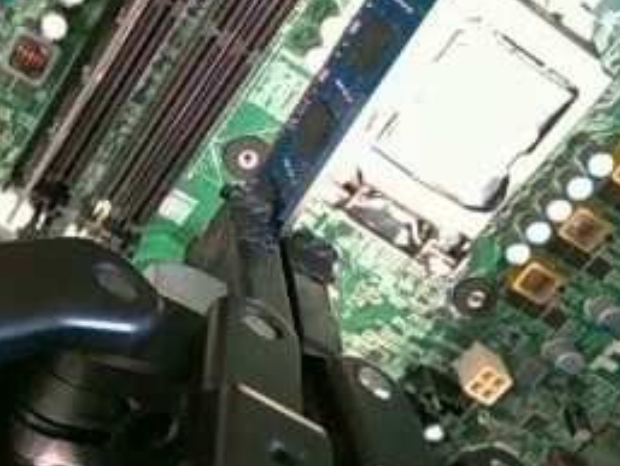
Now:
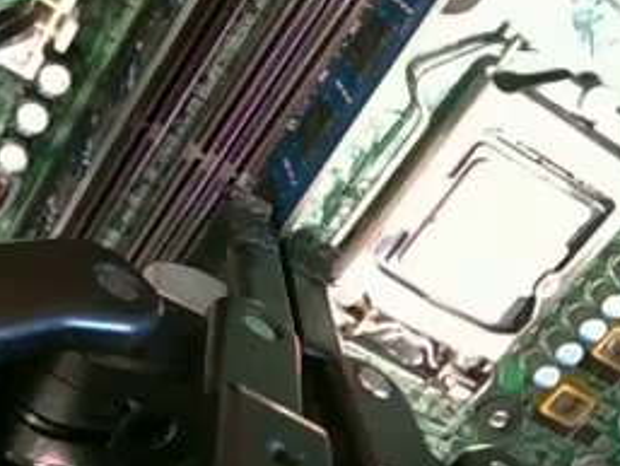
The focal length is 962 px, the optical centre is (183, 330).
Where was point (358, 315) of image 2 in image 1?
[351, 190]
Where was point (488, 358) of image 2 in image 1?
[467, 236]
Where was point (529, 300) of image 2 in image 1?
[503, 180]
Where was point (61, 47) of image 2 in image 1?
out of view
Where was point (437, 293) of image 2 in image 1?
[423, 172]
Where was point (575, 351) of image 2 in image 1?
[543, 229]
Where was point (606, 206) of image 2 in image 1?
[572, 93]
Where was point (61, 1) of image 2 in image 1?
out of view
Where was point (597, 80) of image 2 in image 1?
out of view
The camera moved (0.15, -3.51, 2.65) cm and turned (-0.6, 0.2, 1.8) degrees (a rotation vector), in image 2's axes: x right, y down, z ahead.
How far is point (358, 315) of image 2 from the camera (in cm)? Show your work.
In image 1: (351, 190)
Lens distortion: small
Without the rotation = (351, 190) rotated by (0.6, -0.2, -1.8) degrees = (343, 175)
Disparity in y = 175 − 315 = -140 px
Pixels from centre = 175 − 330 = -155 px
Depth = (focal length × move down − pixels from centre × move ahead) / disparity = (962 × (-3.51) − (-155) × 2.65) / (-140) = (-3376.62 − (-410.75)) / (-140) = -2965.87 / (-140) = 21.2 cm
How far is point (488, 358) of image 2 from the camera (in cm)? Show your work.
In image 1: (467, 236)
Lens distortion: small
Without the rotation = (467, 236) rotated by (0.6, -0.2, -1.8) degrees = (460, 217)
Disparity in y = 217 − 358 = -141 px
Pixels from centre = 217 − 330 = -113 px
Depth = (focal length × move down − pixels from centre × move ahead) / disparity = (962 × (-3.51) − (-113) × 2.65) / (-141) = (-3376.62 − (-299.45)) / (-141) = -3077.17 / (-141) = 21.8 cm
